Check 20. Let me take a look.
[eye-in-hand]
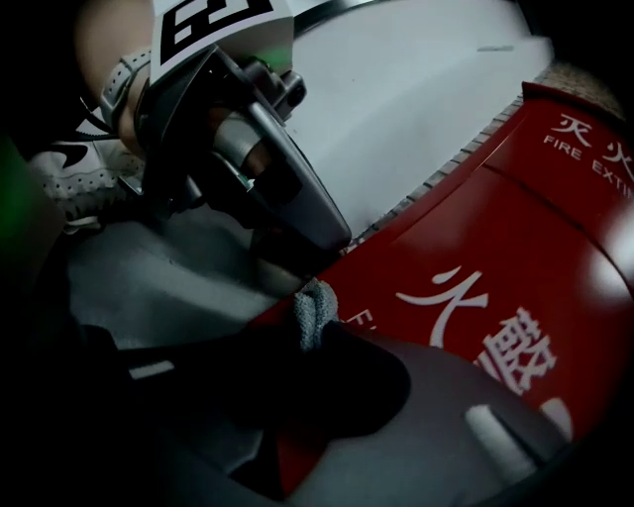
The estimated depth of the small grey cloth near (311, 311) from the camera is 10.0 cm.
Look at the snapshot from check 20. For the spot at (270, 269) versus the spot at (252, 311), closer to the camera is the spot at (252, 311).
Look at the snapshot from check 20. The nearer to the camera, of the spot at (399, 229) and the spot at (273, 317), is the spot at (399, 229).
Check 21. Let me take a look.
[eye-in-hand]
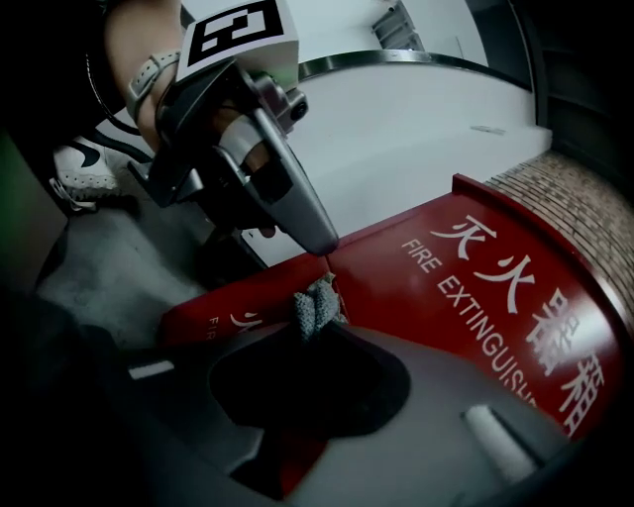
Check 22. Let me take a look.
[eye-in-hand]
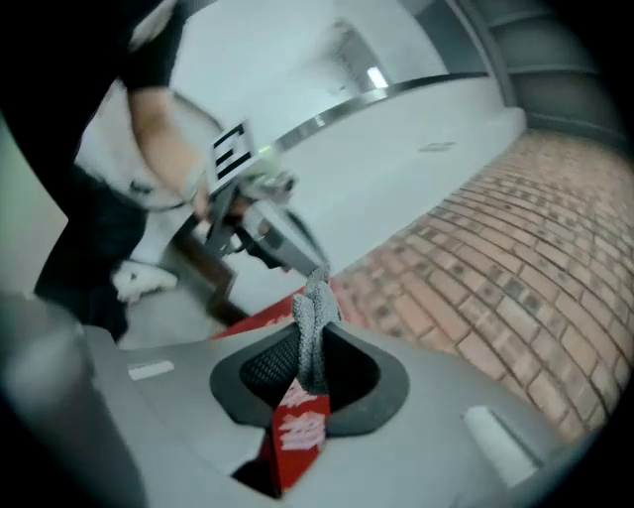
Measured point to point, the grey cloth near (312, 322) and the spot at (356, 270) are 47.8 cm apart.
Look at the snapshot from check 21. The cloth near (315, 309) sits 10.5 cm from the camera.
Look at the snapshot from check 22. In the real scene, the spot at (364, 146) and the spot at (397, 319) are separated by 63.1 cm, point to point.
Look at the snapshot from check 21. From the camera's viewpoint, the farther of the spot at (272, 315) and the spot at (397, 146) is the spot at (397, 146).
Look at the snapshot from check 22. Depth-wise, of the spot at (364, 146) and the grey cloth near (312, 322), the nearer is the grey cloth near (312, 322).
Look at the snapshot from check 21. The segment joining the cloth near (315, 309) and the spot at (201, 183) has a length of 12.2 cm.
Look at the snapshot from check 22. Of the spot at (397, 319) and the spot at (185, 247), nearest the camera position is the spot at (397, 319).
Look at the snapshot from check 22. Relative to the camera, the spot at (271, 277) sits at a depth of 61.5 cm.
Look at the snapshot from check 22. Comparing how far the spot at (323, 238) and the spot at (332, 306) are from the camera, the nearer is the spot at (332, 306).
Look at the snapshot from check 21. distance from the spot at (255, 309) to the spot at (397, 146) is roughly 55.1 cm
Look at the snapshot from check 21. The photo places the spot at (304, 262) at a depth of 17.5 cm.
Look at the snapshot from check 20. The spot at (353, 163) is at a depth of 32.8 cm.
